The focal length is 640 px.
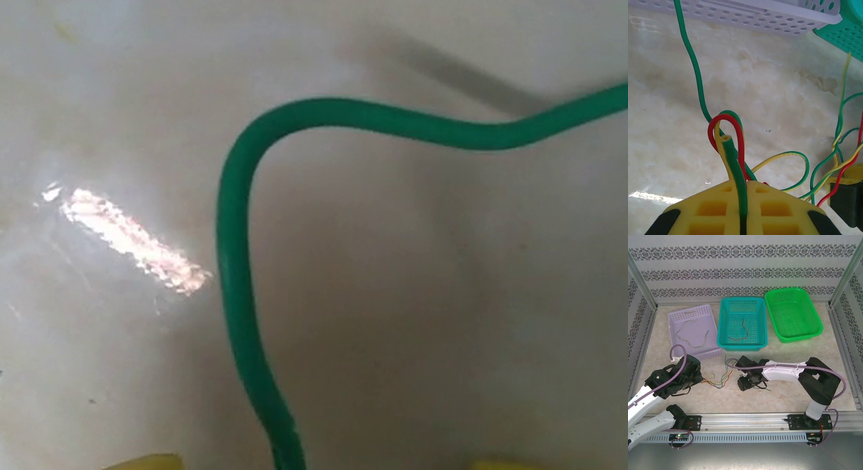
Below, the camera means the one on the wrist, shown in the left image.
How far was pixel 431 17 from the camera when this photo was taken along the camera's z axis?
79 mm

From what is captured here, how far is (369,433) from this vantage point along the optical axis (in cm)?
9.2

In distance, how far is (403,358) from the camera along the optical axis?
8.8 cm

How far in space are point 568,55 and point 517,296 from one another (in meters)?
0.031

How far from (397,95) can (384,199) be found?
1.3cm

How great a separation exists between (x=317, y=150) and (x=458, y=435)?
4.4cm

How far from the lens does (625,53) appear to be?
0.075 metres

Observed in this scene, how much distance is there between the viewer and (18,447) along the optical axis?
0.345 feet

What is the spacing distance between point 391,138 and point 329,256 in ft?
0.058

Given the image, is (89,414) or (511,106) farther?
(89,414)

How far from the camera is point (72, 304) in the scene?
0.319 feet

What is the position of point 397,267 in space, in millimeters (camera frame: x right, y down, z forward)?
(11, 4, 86)

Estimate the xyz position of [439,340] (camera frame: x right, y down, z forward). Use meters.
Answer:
(0.017, 0.014, 0.087)

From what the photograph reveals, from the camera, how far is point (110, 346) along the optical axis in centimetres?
9.7

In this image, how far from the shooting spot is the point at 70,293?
3.82 inches

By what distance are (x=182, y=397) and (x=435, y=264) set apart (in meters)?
0.043

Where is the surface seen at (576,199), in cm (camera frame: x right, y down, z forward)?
(3.3, -0.4, 7.9)

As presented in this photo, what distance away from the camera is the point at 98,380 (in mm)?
99

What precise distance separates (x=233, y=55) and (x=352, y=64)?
16 millimetres
